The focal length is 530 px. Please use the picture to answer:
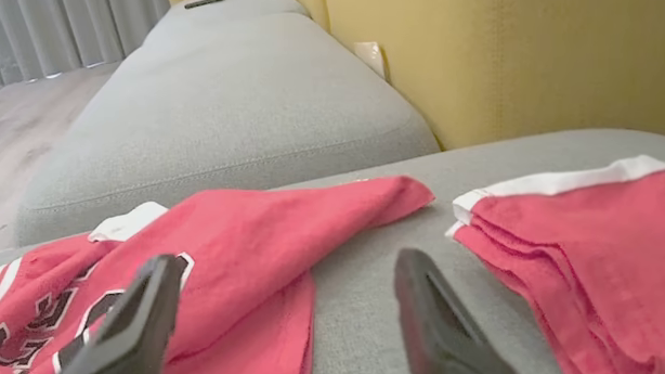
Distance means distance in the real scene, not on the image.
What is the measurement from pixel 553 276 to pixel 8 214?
1.61 metres

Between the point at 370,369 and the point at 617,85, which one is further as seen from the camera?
the point at 617,85

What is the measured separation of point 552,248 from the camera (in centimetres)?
23.5

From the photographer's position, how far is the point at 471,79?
2.074 feet

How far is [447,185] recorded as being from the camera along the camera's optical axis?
41.8cm

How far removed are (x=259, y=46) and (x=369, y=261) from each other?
85.4 cm

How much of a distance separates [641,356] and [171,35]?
59.51 inches

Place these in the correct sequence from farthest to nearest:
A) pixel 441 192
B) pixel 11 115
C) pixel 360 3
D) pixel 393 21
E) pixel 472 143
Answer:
pixel 11 115, pixel 360 3, pixel 393 21, pixel 472 143, pixel 441 192

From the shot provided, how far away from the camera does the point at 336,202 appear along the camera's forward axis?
1.115 feet

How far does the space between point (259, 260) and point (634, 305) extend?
171 mm

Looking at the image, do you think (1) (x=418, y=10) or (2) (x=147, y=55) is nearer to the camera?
(1) (x=418, y=10)

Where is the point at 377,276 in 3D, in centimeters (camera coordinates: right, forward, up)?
(2.6, 31.2, -5.3)

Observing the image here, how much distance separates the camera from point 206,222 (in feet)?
1.03

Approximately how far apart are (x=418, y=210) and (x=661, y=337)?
7.51 inches

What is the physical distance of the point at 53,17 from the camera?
134.10 inches

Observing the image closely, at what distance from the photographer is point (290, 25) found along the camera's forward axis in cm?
131.2

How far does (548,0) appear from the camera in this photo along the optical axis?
0.56 m

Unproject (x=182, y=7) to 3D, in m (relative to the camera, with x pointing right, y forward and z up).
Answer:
(-0.621, 2.204, 0.741)

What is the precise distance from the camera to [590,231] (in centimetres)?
25.2

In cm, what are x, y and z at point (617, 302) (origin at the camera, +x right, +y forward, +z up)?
(11.3, 21.9, -4.6)

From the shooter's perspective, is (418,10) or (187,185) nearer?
(187,185)

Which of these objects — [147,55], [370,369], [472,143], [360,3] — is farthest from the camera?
[147,55]

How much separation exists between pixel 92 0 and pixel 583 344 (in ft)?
12.54
